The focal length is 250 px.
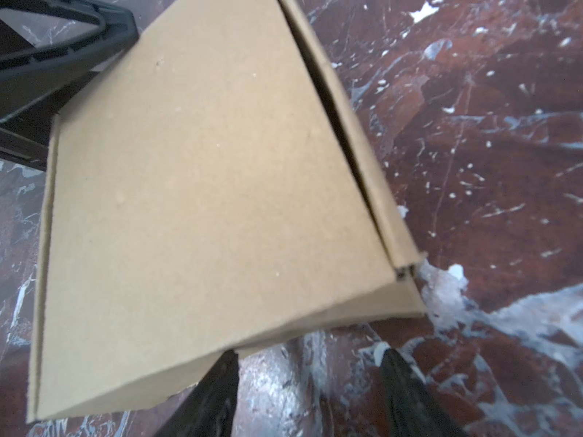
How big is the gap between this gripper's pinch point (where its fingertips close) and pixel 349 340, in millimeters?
22

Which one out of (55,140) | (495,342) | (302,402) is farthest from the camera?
(55,140)

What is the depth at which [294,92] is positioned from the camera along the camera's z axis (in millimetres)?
89

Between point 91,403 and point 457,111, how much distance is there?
0.19 metres

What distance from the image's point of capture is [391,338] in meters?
0.10

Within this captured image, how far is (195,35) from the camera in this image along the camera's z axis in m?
0.12

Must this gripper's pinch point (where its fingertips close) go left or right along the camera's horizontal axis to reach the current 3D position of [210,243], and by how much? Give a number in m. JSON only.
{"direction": "left", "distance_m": 0.033}

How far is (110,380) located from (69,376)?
26 millimetres

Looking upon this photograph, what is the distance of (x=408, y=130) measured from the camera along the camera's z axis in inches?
4.41

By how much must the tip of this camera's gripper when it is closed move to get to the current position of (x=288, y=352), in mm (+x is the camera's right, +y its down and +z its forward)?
(-6, 7, 20)

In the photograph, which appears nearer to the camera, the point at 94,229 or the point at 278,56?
the point at 278,56

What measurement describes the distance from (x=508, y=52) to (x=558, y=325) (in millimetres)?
102

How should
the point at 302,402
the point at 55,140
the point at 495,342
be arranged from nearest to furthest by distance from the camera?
the point at 495,342 < the point at 302,402 < the point at 55,140

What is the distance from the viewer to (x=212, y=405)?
2.81 inches

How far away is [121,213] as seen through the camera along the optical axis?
0.376 feet

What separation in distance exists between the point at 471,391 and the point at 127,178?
16.1cm

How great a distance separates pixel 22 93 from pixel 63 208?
5.2 cm

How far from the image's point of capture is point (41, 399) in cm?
11.0

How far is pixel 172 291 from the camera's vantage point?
0.302 ft

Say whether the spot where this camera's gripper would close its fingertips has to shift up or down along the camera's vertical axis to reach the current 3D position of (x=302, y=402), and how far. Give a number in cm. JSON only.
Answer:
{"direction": "down", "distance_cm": 2.3}

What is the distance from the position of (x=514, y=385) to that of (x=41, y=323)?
0.643 feet

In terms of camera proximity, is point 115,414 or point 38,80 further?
point 115,414

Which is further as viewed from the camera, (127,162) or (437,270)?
(127,162)

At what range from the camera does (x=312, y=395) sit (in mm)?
105

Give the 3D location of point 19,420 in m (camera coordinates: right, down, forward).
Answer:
(-0.201, 0.140, 0.194)

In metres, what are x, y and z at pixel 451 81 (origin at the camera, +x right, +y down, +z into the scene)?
(0.073, -0.058, 0.108)

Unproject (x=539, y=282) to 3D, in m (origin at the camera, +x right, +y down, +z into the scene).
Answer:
(0.086, 0.021, 0.080)
